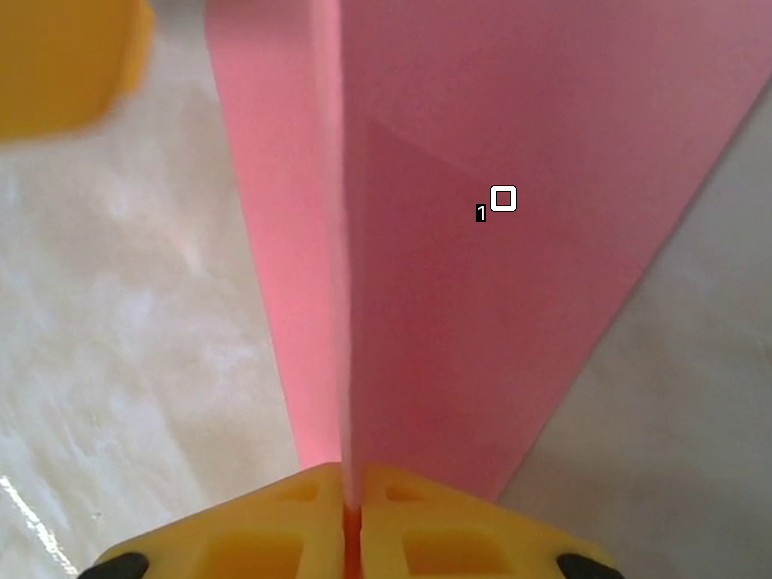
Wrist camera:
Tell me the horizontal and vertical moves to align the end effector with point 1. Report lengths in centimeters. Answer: Right by 2.3cm and up by 4.2cm
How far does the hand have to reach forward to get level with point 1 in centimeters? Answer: About 1.8cm
